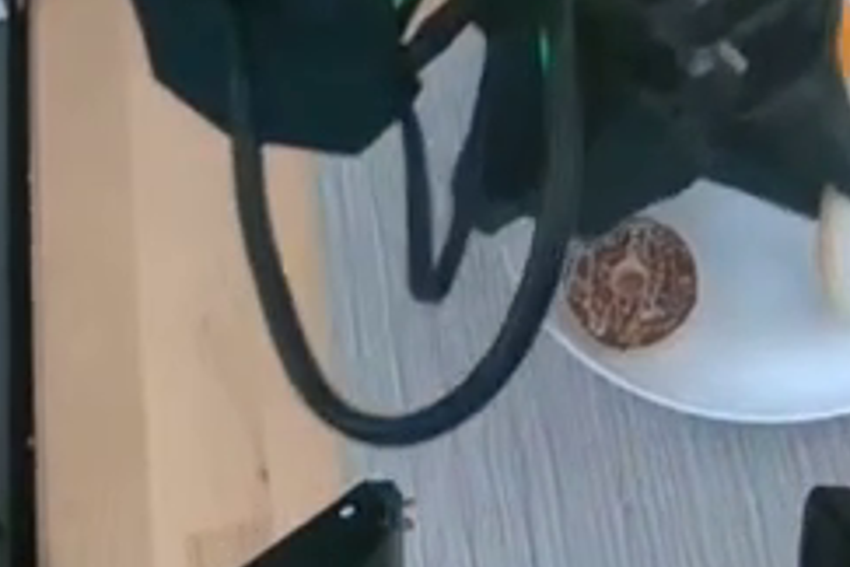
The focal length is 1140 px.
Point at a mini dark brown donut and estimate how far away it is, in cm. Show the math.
Location: (634, 281)
Opposite edges: (580, 320), (690, 252)
Span in the image = sqrt((690 - 580)^2 + (320 - 252)^2) = 129 px
Physical span: about 4.5 cm
Depth = focal length * physical span / span in the image = 1140 * 4.5 / 129 = 39.8 cm
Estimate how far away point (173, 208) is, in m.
0.470
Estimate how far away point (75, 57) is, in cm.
51.1
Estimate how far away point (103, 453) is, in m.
0.438
